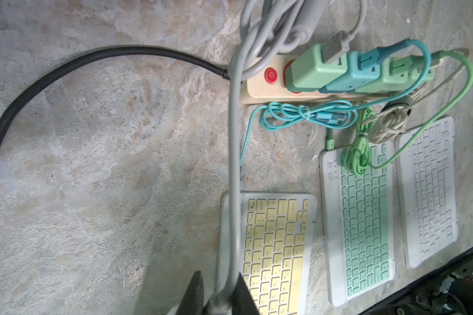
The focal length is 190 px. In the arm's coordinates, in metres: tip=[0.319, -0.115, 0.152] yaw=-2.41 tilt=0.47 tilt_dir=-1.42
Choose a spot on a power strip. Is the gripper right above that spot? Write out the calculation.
Power strip: at (264, 87)
Going straight down, the gripper lands at: (217, 277)
Gap right in the image ≈ 0.091 m
Gap up in the image ≈ 0.132 m
Image right, in the arm's axes = (cos(yaw), sin(yaw)) = (cos(-2.41), sin(-2.41)) = (-0.744, -0.668)
Image up, in the arm's axes = (-sin(yaw), cos(yaw)) = (0.668, -0.744)
Move = gap right × image right + gap up × image up = 0.091 × (-0.744, -0.668) + 0.132 × (0.668, -0.744) = (0.020, -0.159) m
Target = tip + move = (0.319, -0.115) + (0.020, -0.159) = (0.339, -0.274) m
Length of the move = √(0.020² + (-0.159)²) = 0.160 m
Lined up (within 0.02 m)? 0.160 ≥ 0.02, so no
